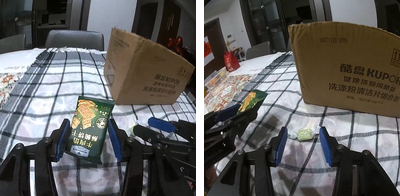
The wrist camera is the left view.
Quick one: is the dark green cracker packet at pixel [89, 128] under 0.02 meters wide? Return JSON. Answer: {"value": false}
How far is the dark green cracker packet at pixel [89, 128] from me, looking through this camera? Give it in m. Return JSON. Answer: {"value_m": 0.113}
